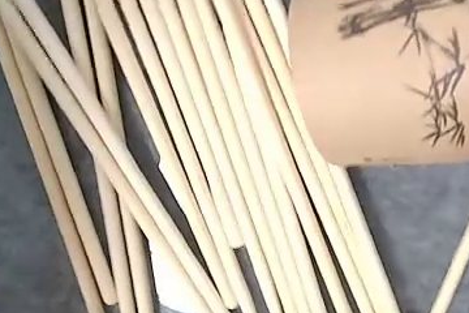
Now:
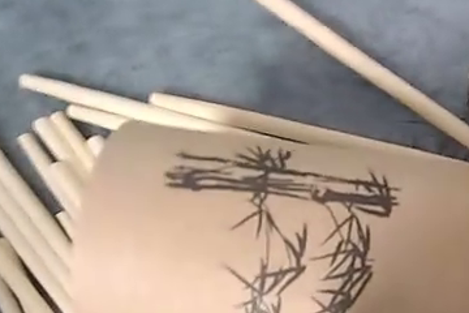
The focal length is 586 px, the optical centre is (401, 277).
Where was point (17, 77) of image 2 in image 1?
out of view
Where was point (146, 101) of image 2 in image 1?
out of view
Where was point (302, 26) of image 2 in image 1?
out of view
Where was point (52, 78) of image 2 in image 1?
out of view
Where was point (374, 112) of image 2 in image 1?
out of view
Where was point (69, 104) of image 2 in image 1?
out of view
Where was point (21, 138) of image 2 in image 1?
out of view
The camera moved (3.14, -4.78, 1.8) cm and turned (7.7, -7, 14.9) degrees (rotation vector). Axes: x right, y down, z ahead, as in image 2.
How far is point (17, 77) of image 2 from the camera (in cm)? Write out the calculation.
Same point in image 1: out of view, so can't triangulate
Depth by eye: about 19.2 cm
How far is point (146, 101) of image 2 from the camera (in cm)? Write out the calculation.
Same point in image 1: out of view, so can't triangulate
Depth by eye: about 19.1 cm
